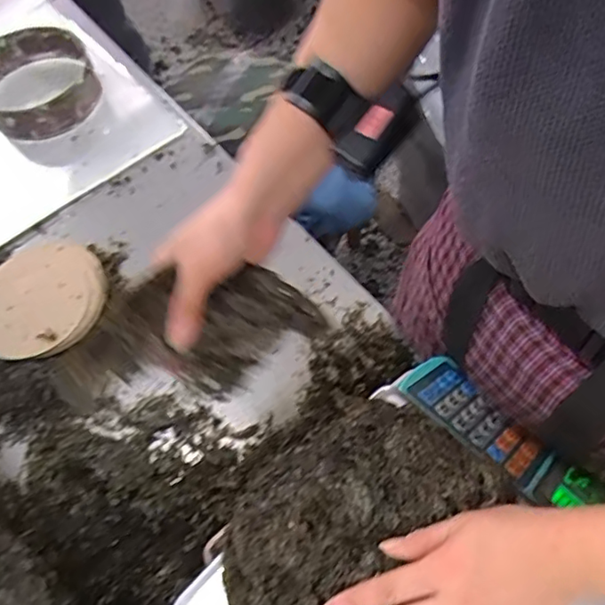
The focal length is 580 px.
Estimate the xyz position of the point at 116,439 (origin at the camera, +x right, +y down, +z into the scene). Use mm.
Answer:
(-202, 149, 629)

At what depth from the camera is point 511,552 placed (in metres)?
0.335

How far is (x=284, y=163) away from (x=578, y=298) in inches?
8.76

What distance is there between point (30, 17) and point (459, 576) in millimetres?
1146

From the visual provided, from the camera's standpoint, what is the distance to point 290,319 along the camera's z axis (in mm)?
425

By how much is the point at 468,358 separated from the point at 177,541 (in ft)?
1.095

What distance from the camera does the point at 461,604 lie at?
13.18 inches

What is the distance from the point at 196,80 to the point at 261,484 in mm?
974

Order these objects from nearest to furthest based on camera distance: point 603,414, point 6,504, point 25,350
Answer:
point 603,414
point 6,504
point 25,350

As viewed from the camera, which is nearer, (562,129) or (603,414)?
(562,129)

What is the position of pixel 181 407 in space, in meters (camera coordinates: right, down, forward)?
(-0.136, 0.119, 0.648)

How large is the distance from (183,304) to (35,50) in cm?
72.0

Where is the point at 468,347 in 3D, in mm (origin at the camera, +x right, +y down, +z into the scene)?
(131, 36, 447)

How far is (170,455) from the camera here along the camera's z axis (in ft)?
2.020

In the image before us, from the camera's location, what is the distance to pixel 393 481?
15.70 inches

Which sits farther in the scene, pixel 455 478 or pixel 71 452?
pixel 71 452

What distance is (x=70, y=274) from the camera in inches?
28.35

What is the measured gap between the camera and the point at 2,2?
1.067 metres

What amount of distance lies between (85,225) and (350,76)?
49.3 cm

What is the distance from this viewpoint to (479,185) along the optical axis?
30.9cm

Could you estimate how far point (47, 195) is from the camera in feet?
4.617

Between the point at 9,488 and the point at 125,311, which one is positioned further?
the point at 9,488

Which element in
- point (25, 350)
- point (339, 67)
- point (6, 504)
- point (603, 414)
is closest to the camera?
point (603, 414)
